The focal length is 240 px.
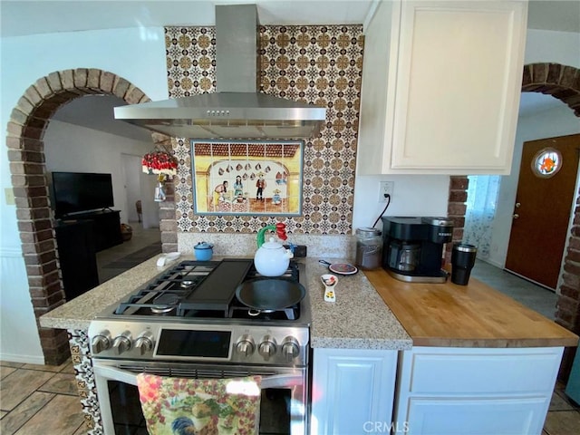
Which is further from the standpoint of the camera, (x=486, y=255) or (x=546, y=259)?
(x=486, y=255)

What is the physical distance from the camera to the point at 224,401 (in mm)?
809

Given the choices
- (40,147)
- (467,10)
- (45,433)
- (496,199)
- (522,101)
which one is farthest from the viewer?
(496,199)

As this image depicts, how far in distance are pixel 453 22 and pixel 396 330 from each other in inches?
51.8

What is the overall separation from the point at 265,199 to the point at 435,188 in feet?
3.62

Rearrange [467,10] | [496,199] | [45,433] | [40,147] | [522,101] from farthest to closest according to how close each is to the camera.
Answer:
[496,199] > [522,101] > [40,147] > [45,433] > [467,10]

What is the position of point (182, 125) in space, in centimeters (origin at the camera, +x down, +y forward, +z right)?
(-47, 123, -55)

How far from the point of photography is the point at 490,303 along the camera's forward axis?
1.09m

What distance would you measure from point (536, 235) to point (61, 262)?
567 cm

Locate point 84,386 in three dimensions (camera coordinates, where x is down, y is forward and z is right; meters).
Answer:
(0.71, 1.00, -0.86)

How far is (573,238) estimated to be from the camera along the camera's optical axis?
5.23ft

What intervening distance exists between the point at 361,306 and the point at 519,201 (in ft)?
13.3

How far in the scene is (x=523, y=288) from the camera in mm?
3230

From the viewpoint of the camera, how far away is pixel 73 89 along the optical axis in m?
1.55

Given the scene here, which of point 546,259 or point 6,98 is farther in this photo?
point 546,259

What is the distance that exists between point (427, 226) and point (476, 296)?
15.5 inches

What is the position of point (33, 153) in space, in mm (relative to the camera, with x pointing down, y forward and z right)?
(-447, 1675, -1790)

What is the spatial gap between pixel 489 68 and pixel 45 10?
2256 millimetres

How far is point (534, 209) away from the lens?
334 centimetres

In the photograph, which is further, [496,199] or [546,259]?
[496,199]

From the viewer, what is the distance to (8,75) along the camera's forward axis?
5.11 feet

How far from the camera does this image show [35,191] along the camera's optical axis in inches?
66.5

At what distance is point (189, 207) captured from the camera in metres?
1.62
